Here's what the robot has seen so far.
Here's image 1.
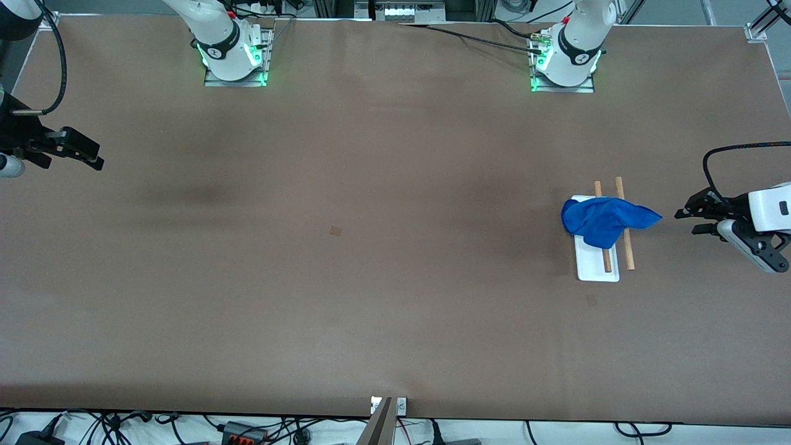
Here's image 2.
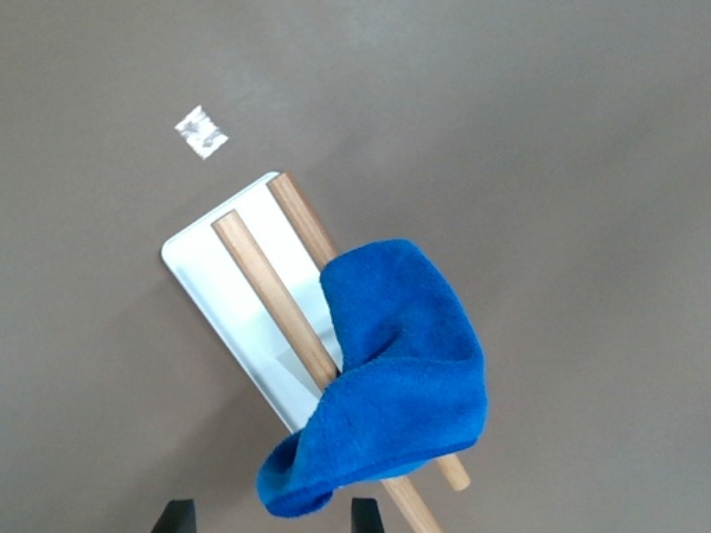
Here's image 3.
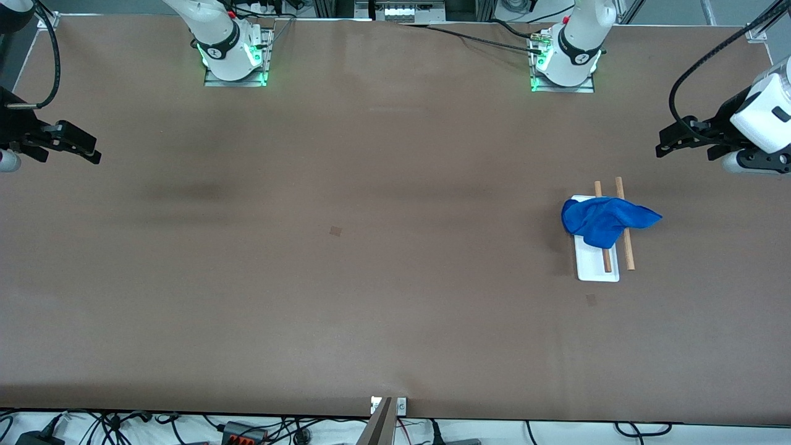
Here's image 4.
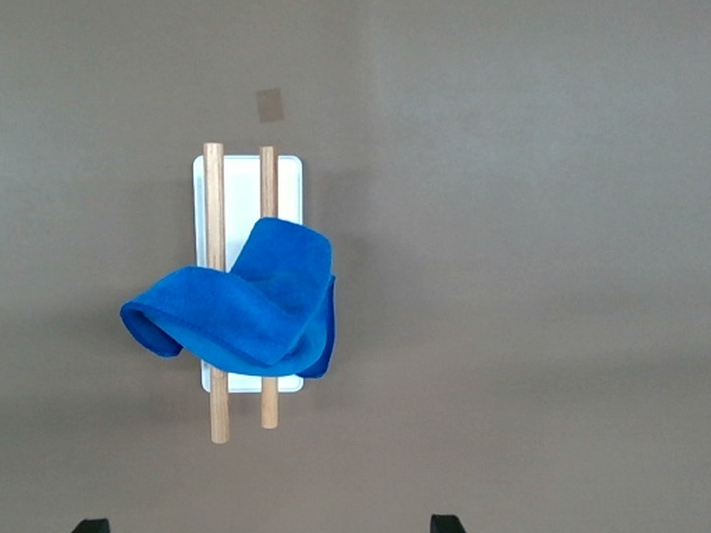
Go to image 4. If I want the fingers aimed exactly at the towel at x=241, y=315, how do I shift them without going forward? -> Left 36 mm, then up 49 mm
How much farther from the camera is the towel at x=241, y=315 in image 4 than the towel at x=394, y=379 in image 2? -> 126 mm
